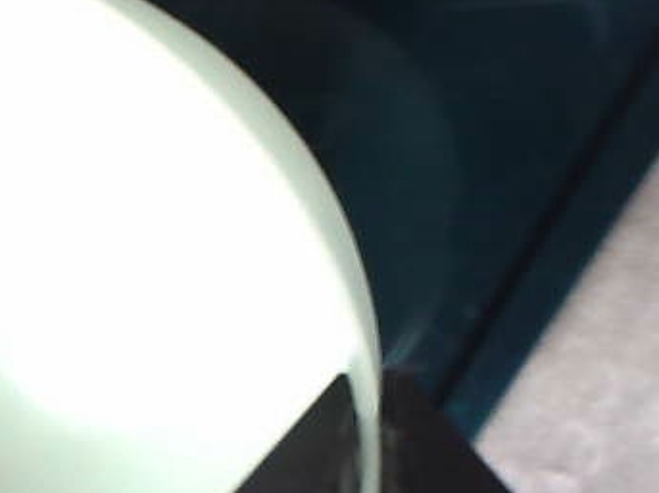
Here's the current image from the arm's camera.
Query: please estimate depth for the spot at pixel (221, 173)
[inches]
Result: About 5.8 in
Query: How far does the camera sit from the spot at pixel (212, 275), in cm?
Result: About 15.9 cm
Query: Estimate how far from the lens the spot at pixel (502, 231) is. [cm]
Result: About 17.2 cm
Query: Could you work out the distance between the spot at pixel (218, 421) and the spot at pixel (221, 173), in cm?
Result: About 4.8 cm
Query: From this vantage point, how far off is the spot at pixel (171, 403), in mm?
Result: About 170 mm
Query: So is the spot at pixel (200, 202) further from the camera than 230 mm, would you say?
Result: Nope
